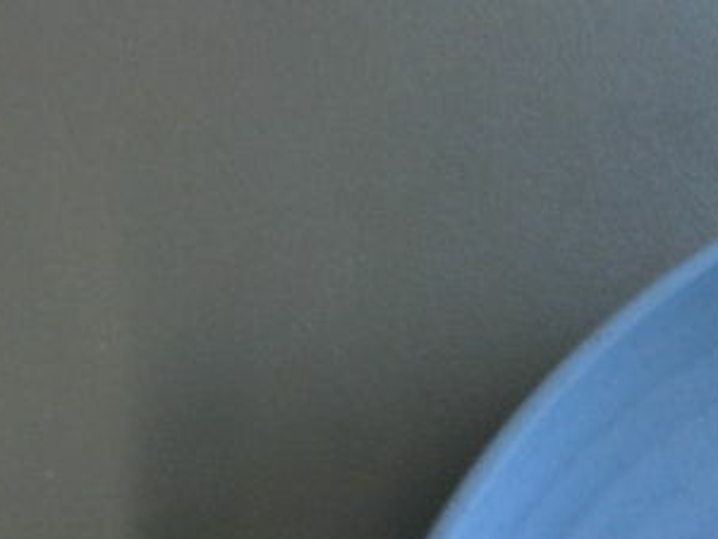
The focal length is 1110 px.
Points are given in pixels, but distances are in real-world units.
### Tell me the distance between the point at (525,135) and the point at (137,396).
74 mm

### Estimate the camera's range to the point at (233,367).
168 mm

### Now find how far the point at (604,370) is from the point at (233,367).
54 mm

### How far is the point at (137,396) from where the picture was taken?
164 mm

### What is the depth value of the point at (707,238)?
190 mm

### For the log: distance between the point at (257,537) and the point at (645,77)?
97 mm

